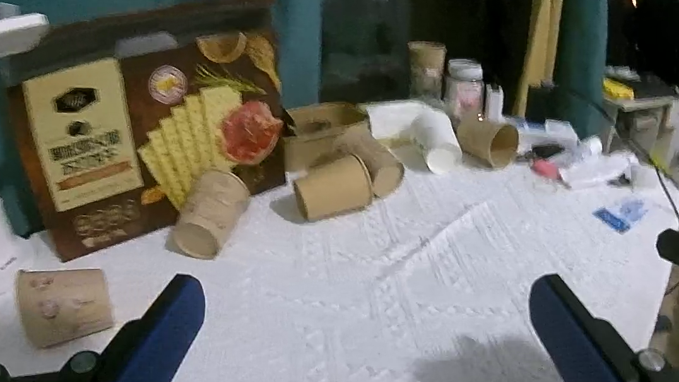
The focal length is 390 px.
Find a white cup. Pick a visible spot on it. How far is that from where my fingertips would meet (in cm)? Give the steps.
Where the fingertips would meet: pixel (364, 265), depth ≈ 13.1 cm
White cup: pixel (434, 137), depth ≈ 57.3 cm
Ahead = object depth − fingertip depth = 57.3 − 13.1 = 44.2 cm
Right of the fingertips ≈ 10.3 cm
Down from the fingertips ≈ -7.6 cm
Total distance = √(ahead² + right² + down²) = √(44.2² + 10.3² + (-7.6)²) = 46.0 cm
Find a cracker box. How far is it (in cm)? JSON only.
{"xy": [122, 108], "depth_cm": 36.3}
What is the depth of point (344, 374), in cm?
27.6
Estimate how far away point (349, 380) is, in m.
0.271
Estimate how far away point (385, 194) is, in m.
0.523
